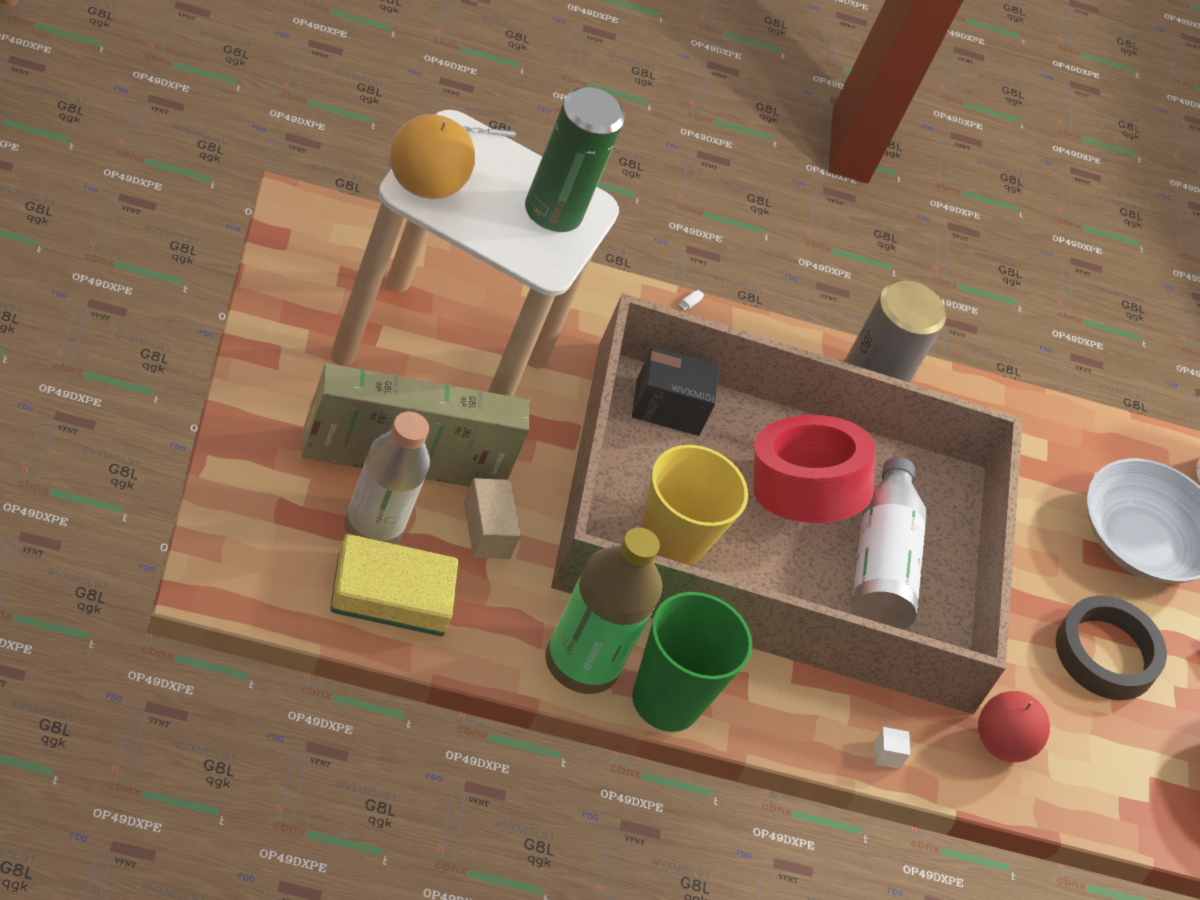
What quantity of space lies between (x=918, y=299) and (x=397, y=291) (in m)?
0.491

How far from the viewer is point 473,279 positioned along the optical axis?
2.834m

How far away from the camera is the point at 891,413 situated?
9.289 ft

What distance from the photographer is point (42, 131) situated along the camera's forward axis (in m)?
3.923

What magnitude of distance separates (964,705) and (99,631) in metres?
1.208

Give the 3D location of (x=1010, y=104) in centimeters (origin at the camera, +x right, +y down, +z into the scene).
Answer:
(62.2, -52.3, 451.7)

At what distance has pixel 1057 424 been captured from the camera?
2938 millimetres

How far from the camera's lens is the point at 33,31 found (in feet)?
13.221

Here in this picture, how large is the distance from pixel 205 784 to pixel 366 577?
91.7 cm

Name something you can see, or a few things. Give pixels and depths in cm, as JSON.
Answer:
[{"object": "bottle", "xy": [891, 549], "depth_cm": 269.4}]

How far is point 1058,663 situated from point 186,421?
1351 millimetres

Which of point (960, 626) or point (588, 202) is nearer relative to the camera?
point (588, 202)

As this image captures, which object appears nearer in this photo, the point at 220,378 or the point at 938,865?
the point at 220,378

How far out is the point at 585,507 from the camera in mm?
2603

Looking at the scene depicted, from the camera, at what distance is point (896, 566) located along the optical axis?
8.798 ft

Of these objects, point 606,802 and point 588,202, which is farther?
point 606,802

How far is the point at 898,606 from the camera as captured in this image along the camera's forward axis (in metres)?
2.674

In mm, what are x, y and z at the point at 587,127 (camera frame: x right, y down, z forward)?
(-10, -269, 2489)
